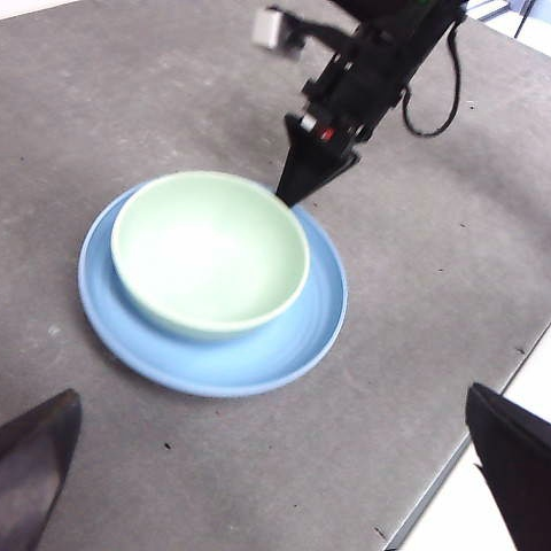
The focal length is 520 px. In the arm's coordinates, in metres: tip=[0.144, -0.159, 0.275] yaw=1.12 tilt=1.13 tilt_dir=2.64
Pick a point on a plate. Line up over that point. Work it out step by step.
Plate: at (232, 361)
Going straight down, the gripper lands: below the image
Gap right in the image ≈ -0.013 m
Gap up in the image ≈ 0.164 m
Image right, in the arm's axes = (cos(yaw), sin(yaw)) = (cos(1.12), sin(1.12)) = (0.436, 0.900)
Image up, in the arm's axes = (-sin(yaw), cos(yaw)) = (-0.900, 0.436)
Move = gap right * image right + gap up * image up = -0.013 * (0.436, 0.900) + 0.164 * (-0.900, 0.436) = (-0.153, 0.060) m
Target = tip + move = (0.144, -0.159) + (-0.153, 0.060) = (-0.009, -0.099) m
Distance to move = sqrt((-0.153)^2 + 0.060^2) = 0.164 m
Lined up before moving (within 0.02 m)? 0.164 >= 0.02, so no
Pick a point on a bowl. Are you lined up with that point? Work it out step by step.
Bowl: at (208, 249)
Going straight down, the gripper lands: below the image
Gap right in the image ≈ -0.040 m
Gap up in the image ≈ 0.261 m
Image right, in the arm's axes = (cos(yaw), sin(yaw)) = (cos(1.12), sin(1.12)) = (0.436, 0.900)
Image up, in the arm's axes = (-sin(yaw), cos(yaw)) = (-0.900, 0.436)
Move = gap right * image right + gap up * image up = -0.040 * (0.436, 0.900) + 0.261 * (-0.900, 0.436) = (-0.252, 0.078) m
Target = tip + move = (0.144, -0.159) + (-0.252, 0.078) = (-0.108, -0.081) m
Distance to move = sqrt((-0.252)^2 + 0.078^2) = 0.264 m
Lined up (within 0.02 m)? 0.264 >= 0.02, so no
